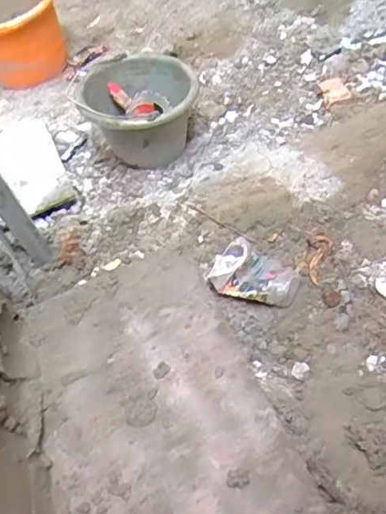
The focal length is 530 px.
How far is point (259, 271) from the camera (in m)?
0.891
